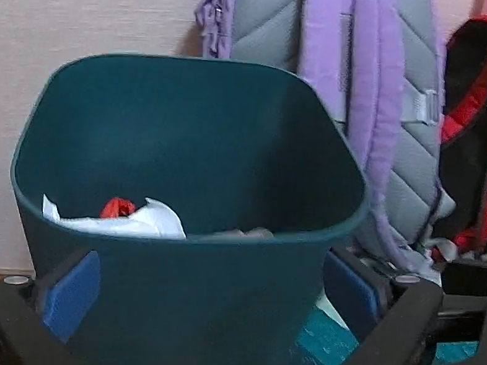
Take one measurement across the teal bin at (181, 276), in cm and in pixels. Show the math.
Real size ≈ 18.3 cm
Edge pixels: (21, 219), (358, 222)
Size in pixels = √((358 − 21)² + (222 − 219)²) = 337 px
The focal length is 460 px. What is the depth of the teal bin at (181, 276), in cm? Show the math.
Depth = focal length × real size / size in pixels = 460 × 18.3 / 337 = 25.0 cm
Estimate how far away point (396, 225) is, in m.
0.57
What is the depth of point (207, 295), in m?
0.25
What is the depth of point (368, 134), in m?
0.53
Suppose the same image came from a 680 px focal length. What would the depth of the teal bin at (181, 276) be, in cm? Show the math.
Depth = focal length × real size / size in pixels = 680 × 18.3 / 337 = 36.9 cm
